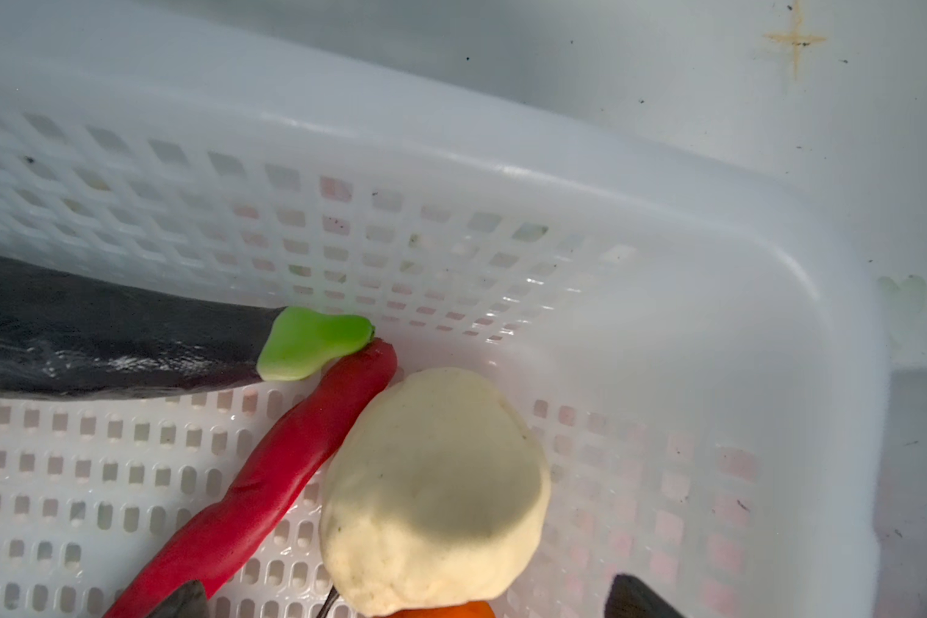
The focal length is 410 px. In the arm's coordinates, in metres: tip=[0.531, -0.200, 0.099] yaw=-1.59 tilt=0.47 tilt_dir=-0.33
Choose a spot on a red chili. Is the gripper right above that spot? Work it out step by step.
Red chili: pixel (216, 542)
Where the gripper would land: (392, 559)
Offset right in the image ~ -0.058 m
Offset up in the image ~ -0.011 m, ignoring height (the point only appears above the landing spot because of the viewpoint)
Image right, in the arm's axes = (cos(yaw), sin(yaw)) = (cos(-1.59), sin(-1.59)) = (-0.019, -1.000)
Image up, in the arm's axes = (-sin(yaw), cos(yaw)) = (1.000, -0.019)
Move = offset right * image right + offset up * image up = -0.058 * (-0.019, -1.000) + (-0.011) * (1.000, -0.019) = (-0.010, 0.058) m
Target = tip + move = (0.531, -0.200) + (-0.010, 0.058) = (0.521, -0.142) m
Distance to move = sqrt((-0.010)**2 + 0.058**2) = 0.059 m
Lined up (within 0.02 m)? 0.059 >= 0.02, so no
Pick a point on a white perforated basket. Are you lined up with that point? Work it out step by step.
White perforated basket: pixel (66, 128)
Where the gripper would land: (392, 559)
Offset right in the image ~ -0.063 m
Offset up in the image ~ 0.091 m
Image right, in the arm's axes = (cos(yaw), sin(yaw)) = (cos(-1.59), sin(-1.59)) = (-0.019, -1.000)
Image up, in the arm's axes = (-sin(yaw), cos(yaw)) = (1.000, -0.019)
Move = offset right * image right + offset up * image up = -0.063 * (-0.019, -1.000) + 0.091 * (1.000, -0.019) = (0.092, 0.061) m
Target = tip + move = (0.531, -0.200) + (0.092, 0.061) = (0.623, -0.139) m
Distance to move = sqrt(0.092**2 + 0.061**2) = 0.110 m
Lined up (within 0.02 m)? 0.110 >= 0.02, so no
